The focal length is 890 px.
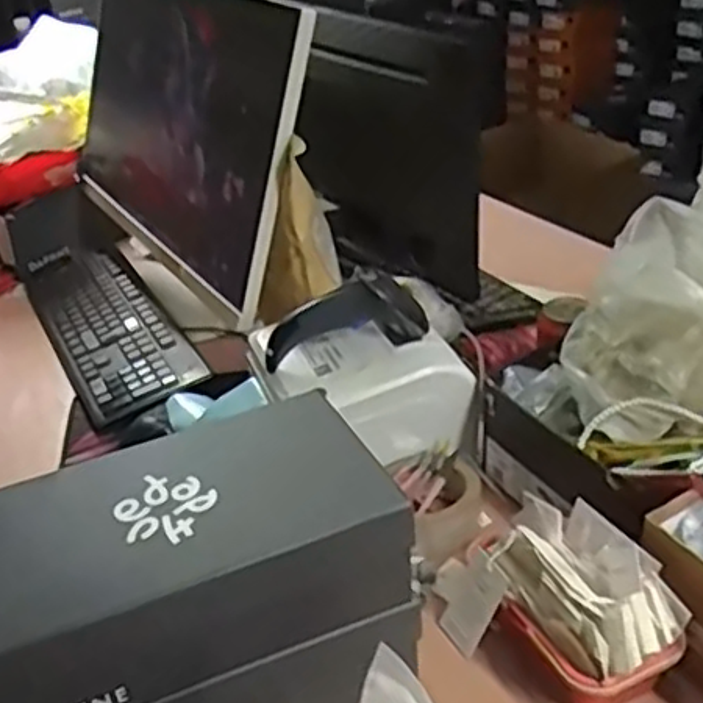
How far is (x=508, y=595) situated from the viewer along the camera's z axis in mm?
694

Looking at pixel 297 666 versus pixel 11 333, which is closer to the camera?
pixel 297 666

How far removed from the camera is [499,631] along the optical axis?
72.9cm

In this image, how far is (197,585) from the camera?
551 millimetres

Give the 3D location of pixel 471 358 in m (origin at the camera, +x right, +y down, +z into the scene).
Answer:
(0.139, 0.008, 1.059)

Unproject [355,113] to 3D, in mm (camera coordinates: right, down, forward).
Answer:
(4, -302, 1134)

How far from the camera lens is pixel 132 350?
42.27 inches

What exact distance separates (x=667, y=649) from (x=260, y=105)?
60.9 centimetres

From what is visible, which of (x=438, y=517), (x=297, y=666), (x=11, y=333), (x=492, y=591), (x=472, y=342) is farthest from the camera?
(x=11, y=333)

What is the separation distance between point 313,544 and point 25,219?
2.979 ft

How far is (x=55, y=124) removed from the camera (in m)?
1.496

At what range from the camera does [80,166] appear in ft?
4.198

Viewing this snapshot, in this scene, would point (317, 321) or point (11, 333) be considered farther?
point (11, 333)

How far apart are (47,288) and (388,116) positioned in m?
0.545

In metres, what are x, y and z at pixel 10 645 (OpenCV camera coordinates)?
(-0.200, 0.173, 0.510)

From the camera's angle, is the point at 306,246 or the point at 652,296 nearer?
the point at 652,296

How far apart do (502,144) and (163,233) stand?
1287 millimetres

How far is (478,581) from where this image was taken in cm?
71.1

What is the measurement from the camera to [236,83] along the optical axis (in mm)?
938

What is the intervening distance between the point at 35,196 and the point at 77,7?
1579 mm

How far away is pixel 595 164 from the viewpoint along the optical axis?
2.216 meters

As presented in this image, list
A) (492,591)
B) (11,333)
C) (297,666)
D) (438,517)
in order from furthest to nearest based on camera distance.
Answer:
(11,333) > (438,517) > (492,591) > (297,666)

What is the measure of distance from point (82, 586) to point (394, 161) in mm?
825
